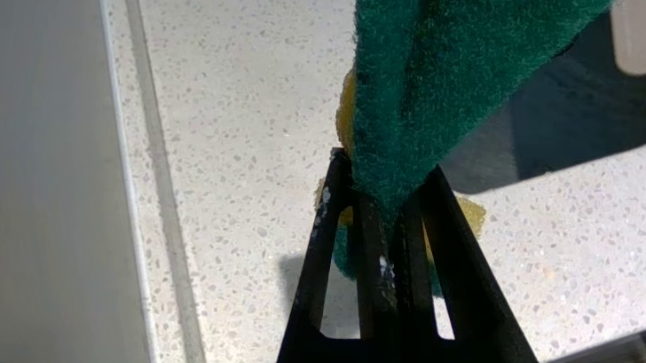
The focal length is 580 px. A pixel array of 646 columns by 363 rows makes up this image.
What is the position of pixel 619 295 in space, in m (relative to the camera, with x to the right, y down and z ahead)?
(0.158, 0.061, 0.303)

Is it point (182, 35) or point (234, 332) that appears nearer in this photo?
point (234, 332)

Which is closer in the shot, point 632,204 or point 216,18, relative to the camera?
point 632,204

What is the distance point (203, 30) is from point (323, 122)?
11.8 cm

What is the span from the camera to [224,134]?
1.189 ft

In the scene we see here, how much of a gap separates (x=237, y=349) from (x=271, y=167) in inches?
4.27

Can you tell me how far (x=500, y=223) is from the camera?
1.069 feet

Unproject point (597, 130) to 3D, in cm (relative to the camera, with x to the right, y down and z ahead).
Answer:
(17.3, -3.2, 35.9)

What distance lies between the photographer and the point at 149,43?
40.4 centimetres

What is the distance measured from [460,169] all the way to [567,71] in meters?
0.11

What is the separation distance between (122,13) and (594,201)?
338 mm

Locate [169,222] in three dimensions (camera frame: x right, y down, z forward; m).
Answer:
(-0.089, 0.024, 0.334)

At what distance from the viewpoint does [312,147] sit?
35.5cm

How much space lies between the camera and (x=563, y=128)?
36.2cm

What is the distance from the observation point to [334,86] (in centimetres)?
37.4

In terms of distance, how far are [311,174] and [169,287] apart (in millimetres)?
103

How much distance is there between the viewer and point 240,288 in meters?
0.32

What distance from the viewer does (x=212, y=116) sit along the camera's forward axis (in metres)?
0.37

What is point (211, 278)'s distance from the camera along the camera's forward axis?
31.8 centimetres
